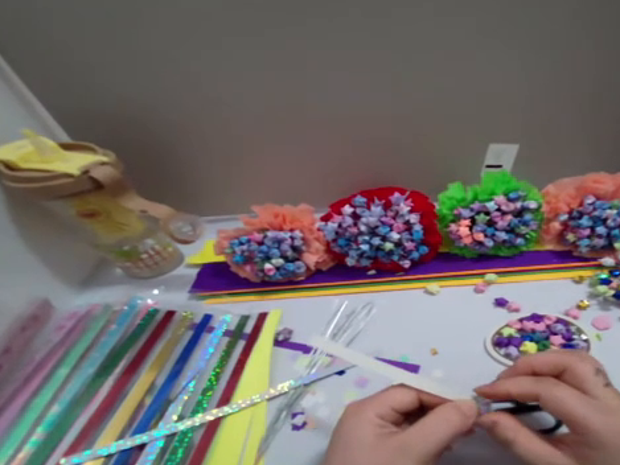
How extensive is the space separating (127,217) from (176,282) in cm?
10.0

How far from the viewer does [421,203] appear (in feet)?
1.384

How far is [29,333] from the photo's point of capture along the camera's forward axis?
45.3cm

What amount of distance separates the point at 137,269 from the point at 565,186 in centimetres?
48.4

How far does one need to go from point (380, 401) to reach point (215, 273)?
0.317 m

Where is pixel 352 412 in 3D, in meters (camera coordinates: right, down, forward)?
(0.024, 0.141, 0.231)

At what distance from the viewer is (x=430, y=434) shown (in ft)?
0.646

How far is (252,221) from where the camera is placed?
1.474 feet

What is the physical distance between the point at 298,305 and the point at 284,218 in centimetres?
11.8

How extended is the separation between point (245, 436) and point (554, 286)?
1.096 feet

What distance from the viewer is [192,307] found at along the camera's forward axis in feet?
1.511

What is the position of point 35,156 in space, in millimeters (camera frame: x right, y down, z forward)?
(-225, -82, 451)

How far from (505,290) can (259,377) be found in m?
0.259

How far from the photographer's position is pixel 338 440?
8.66 inches

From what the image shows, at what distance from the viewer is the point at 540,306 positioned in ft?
1.169

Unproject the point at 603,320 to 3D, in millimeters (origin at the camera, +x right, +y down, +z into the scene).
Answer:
(274, 109, 328)

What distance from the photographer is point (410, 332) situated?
14.62 inches

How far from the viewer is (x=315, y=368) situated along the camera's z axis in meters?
0.363
